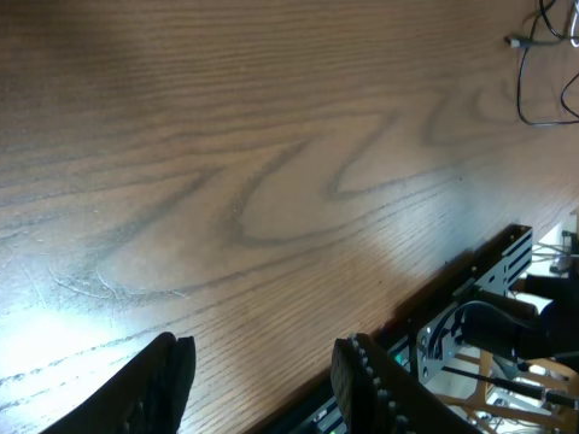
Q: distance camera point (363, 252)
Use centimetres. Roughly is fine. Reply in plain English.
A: Point (363, 252) sits 35 cm from the camera.
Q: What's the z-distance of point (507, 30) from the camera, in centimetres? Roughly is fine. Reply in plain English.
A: The camera sees point (507, 30) at a depth of 48 cm.
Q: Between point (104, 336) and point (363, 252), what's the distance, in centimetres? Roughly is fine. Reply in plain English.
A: The real-world distance between point (104, 336) and point (363, 252) is approximately 22 cm.
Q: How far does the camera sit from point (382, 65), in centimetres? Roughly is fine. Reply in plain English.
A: Point (382, 65) appears at a camera distance of 34 cm.
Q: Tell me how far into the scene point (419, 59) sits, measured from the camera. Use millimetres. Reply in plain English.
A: From the viewpoint of this photo, point (419, 59) is 369 mm away.
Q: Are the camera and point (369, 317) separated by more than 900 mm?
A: no
